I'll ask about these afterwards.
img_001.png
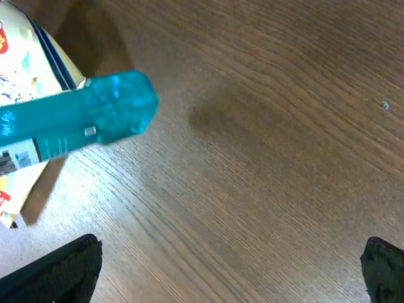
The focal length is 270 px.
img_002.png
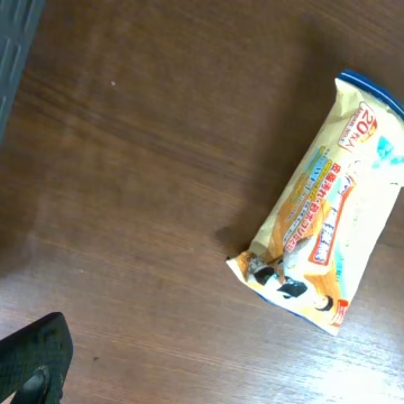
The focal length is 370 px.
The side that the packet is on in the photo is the right.
